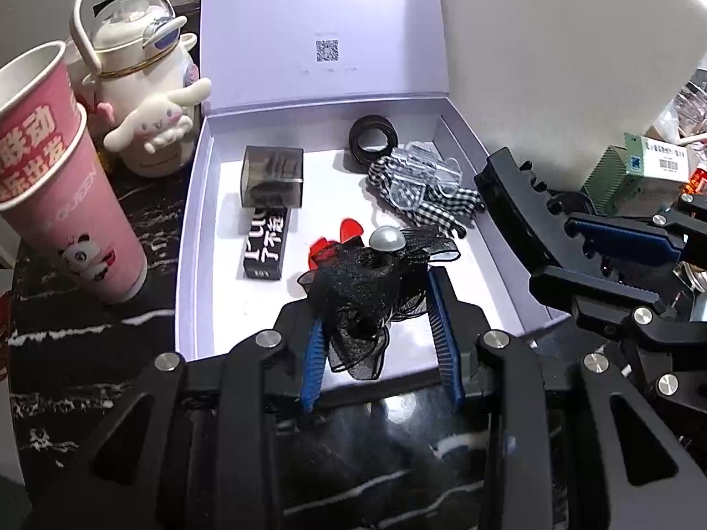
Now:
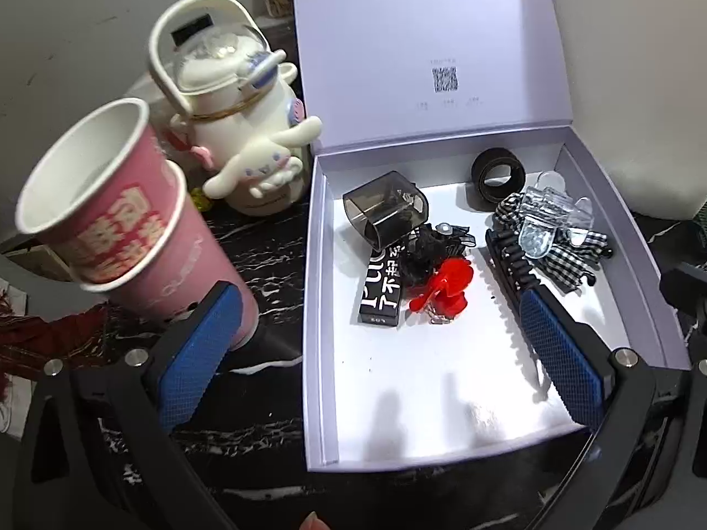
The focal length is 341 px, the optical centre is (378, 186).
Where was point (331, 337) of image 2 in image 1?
[210, 279]
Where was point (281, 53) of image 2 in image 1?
[183, 18]
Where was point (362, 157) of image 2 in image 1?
[246, 119]
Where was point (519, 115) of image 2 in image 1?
[396, 85]
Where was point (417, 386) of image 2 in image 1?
hidden
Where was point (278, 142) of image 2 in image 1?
[172, 99]
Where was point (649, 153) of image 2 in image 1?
[526, 123]
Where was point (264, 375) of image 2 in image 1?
[151, 325]
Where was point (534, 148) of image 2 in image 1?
[411, 117]
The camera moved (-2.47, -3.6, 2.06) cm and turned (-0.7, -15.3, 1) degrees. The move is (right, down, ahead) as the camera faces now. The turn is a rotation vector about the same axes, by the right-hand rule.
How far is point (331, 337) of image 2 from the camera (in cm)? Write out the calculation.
Match in image 1: (210, 279)
Lens distortion: too large to triangulate
Estimated depth ≈ 21.4 cm
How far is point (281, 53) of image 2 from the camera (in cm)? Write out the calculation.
Match in image 1: (183, 18)
Lens distortion: too large to triangulate
Estimated depth ≈ 21.2 cm
